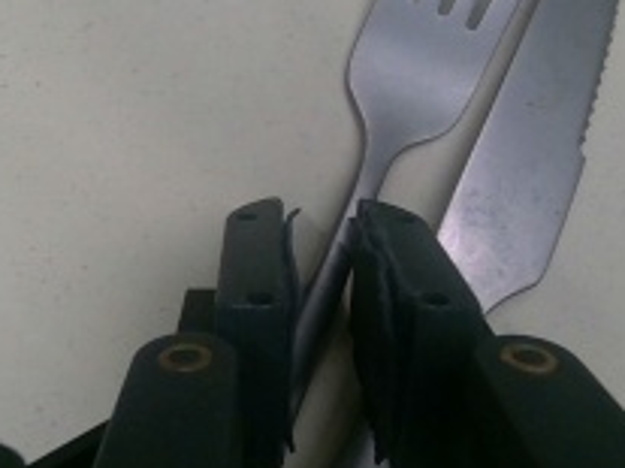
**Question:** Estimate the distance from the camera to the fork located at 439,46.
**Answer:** 12.2 centimeters

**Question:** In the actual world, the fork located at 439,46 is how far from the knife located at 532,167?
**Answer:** 2.8 centimeters

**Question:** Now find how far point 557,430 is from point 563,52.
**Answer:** 8.7 centimeters

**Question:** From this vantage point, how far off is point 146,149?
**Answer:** 11.0 centimeters

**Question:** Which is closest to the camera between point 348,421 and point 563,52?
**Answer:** point 348,421

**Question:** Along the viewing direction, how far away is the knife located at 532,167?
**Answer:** 12.1 centimeters

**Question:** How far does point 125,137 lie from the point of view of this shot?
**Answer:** 11.0 centimeters

